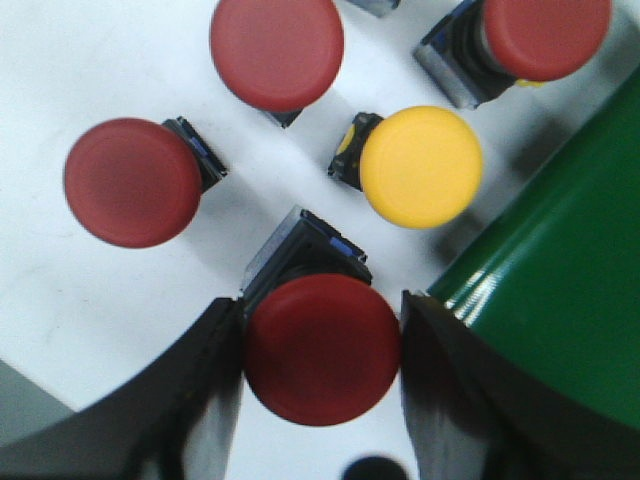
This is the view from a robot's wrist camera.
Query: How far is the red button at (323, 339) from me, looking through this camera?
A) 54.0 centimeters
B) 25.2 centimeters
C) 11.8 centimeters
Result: C)
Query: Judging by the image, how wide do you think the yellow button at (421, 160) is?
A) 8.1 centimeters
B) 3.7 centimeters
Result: B)
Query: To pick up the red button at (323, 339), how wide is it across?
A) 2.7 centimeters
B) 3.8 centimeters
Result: B)
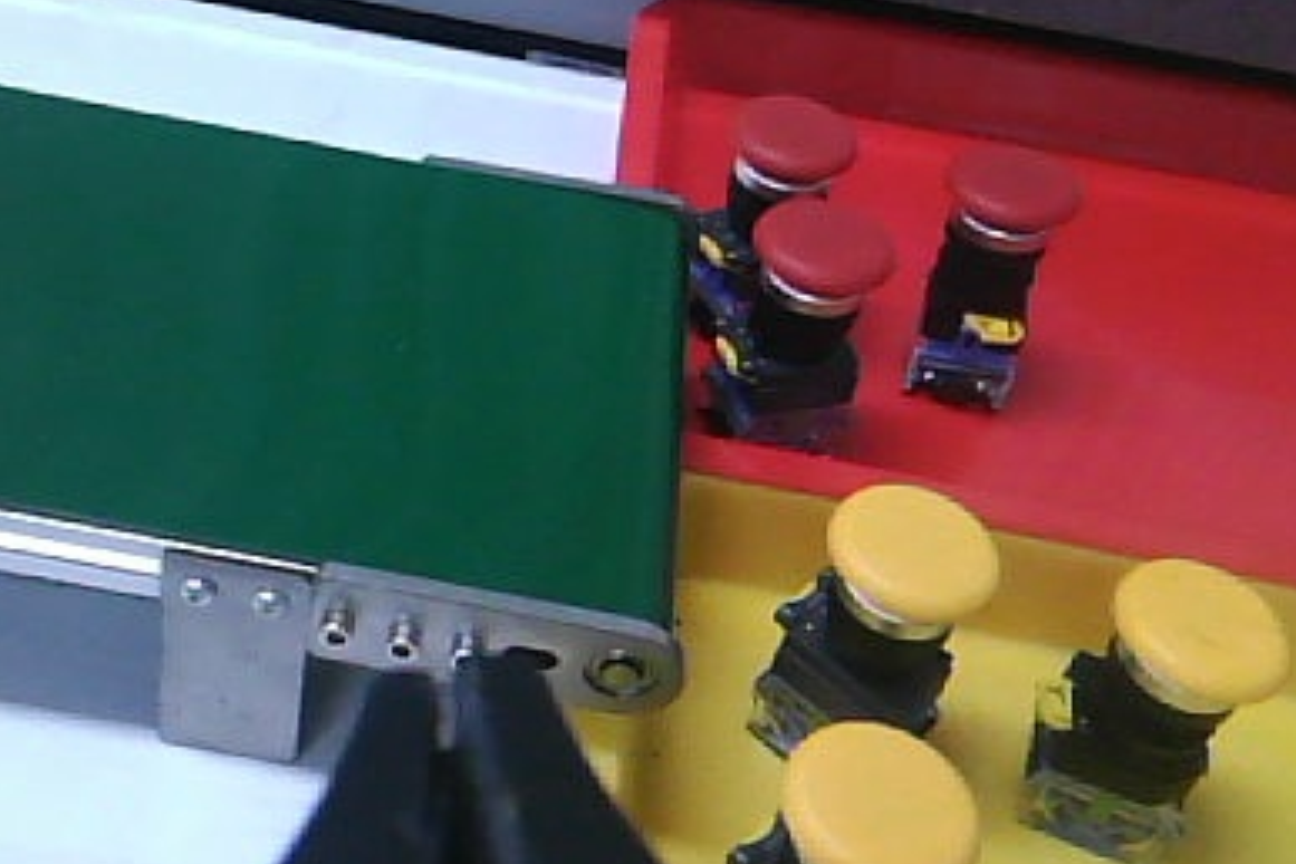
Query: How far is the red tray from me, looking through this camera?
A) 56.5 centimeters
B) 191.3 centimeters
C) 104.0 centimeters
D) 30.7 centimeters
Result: A)
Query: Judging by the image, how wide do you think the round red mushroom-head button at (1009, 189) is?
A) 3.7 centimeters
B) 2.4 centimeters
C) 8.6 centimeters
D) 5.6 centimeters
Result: A)
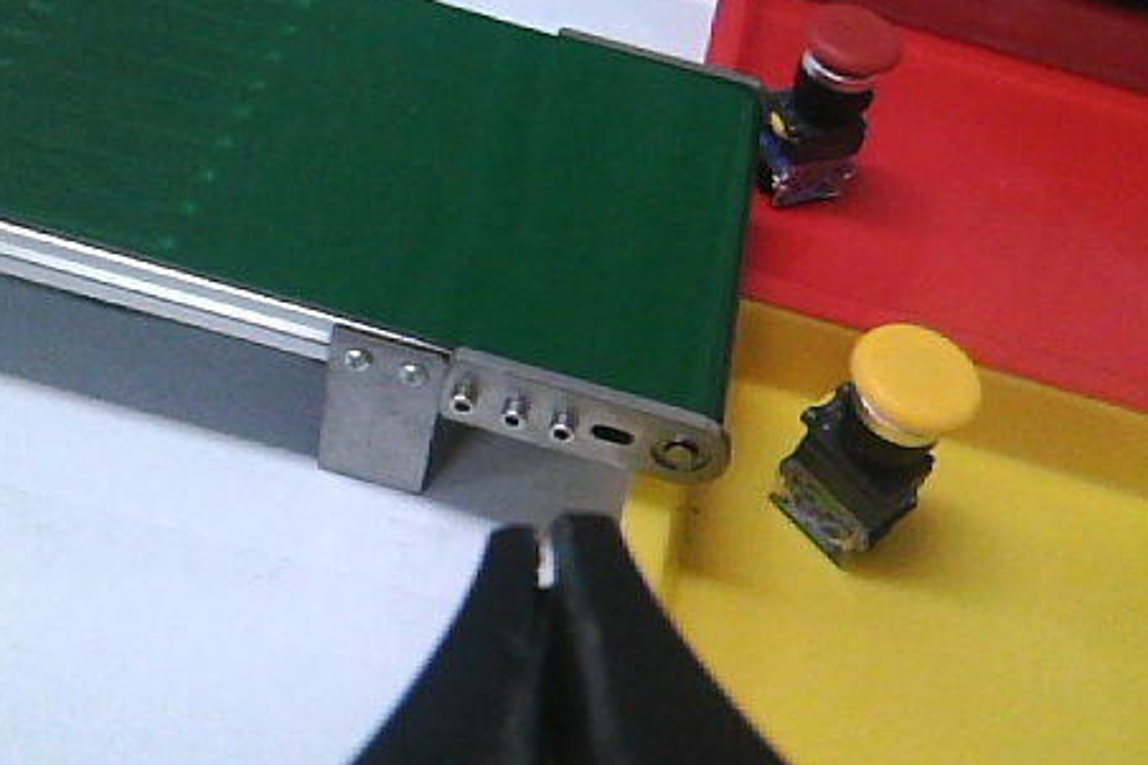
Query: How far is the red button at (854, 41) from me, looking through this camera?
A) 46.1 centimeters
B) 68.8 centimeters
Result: A)
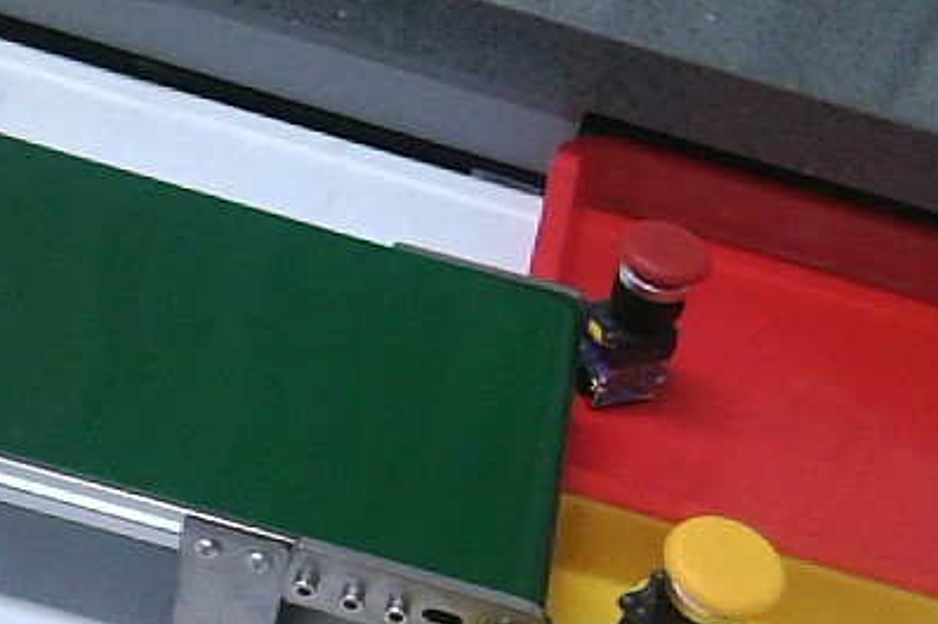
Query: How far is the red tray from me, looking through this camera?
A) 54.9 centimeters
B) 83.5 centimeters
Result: A)
